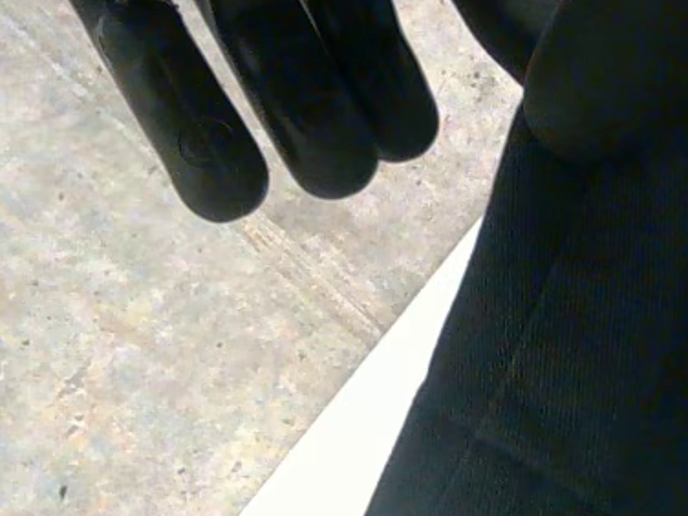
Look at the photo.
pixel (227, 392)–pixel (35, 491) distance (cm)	13.0
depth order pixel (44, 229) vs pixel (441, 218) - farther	pixel (441, 218)
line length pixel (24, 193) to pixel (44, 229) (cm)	2.7
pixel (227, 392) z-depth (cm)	51.2
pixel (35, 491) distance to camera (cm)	47.9
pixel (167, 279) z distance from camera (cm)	50.5
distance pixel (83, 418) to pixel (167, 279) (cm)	10.3
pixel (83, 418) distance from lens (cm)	48.8
